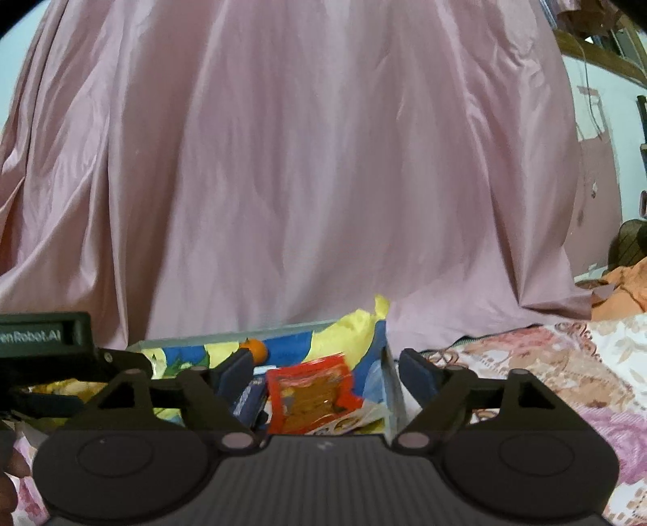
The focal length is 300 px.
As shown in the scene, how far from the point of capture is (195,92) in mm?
380

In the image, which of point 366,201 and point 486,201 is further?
point 486,201

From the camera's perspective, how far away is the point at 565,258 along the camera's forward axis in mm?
433

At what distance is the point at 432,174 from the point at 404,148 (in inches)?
2.22

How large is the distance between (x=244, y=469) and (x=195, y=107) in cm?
50.0

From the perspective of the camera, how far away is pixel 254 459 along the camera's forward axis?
0.050 metres

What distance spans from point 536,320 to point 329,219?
33.7cm

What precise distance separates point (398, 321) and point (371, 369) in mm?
210

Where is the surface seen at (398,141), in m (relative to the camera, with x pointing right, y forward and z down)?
(0.097, 0.362, -0.187)

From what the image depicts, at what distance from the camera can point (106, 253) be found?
31.4 centimetres

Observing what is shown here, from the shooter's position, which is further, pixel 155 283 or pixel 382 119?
pixel 155 283

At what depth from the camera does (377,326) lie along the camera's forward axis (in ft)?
0.932

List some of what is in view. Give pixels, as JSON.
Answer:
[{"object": "red plastic snack pouch", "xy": [309, 398]}]

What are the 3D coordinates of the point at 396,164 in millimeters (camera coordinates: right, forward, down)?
(94, 372, -156)

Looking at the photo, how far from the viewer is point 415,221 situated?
403mm

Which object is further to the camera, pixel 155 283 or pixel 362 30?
pixel 155 283

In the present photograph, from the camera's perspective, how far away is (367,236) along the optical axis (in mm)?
393

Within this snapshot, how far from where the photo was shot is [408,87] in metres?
0.338
